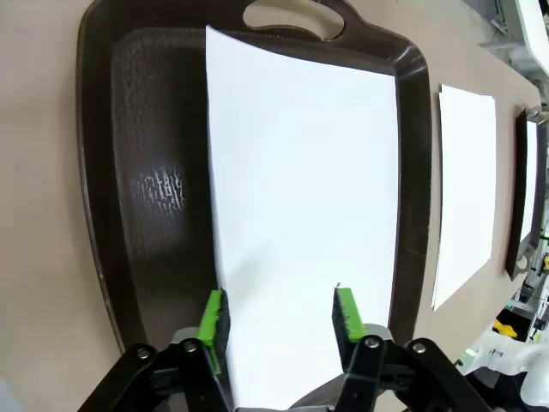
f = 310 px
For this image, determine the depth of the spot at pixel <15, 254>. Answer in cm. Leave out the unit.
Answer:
14.2
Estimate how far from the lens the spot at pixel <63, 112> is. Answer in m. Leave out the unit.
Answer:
0.146
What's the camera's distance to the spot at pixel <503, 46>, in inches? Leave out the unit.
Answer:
34.1
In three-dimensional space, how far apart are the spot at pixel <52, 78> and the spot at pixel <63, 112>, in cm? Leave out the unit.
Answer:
2.3
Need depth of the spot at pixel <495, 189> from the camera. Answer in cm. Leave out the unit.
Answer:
44.7
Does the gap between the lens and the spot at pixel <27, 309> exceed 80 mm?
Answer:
yes
